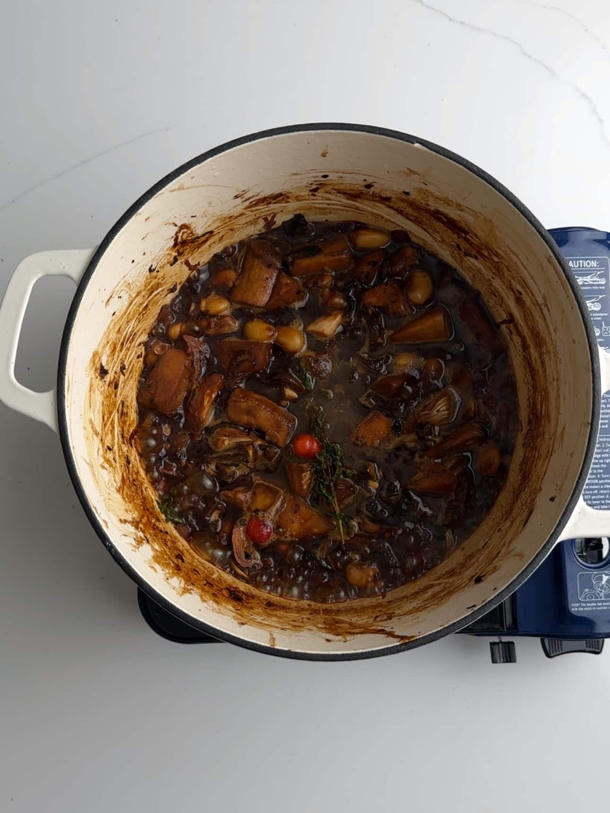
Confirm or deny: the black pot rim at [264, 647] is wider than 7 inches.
Yes.
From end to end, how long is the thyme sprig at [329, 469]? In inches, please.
2.8 inches.
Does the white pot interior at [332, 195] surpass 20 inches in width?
No.
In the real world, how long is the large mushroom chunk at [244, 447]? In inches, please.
1.5 inches.
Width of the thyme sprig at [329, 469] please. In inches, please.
0.8 inches.
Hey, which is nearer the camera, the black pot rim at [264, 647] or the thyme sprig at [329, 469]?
The black pot rim.
